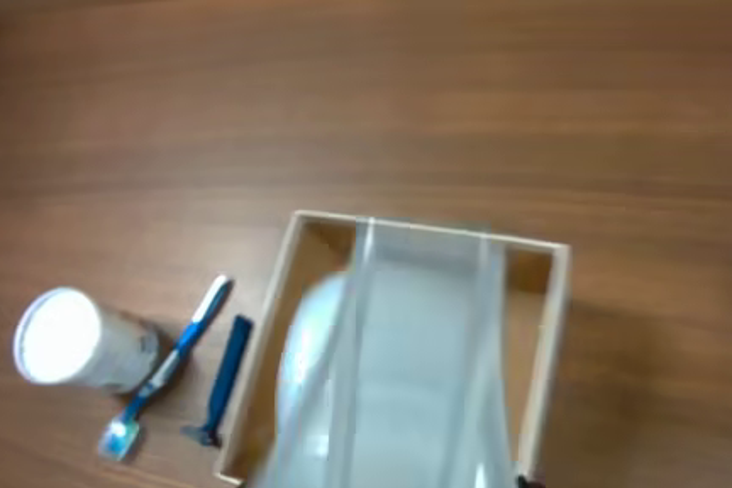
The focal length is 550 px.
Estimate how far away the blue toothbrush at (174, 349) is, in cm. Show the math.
Actual size ≈ 18.8 cm
Endpoints: (107, 457), (220, 276)
Size in the image = √((220 - 107)² + (457 - 276)²) = 213 px
Distance = focal length · actual size / size in the image = 550 · 18.8 / 213 = 48.5 cm
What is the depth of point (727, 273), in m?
0.395
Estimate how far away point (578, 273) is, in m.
0.425
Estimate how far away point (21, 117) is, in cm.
65.4
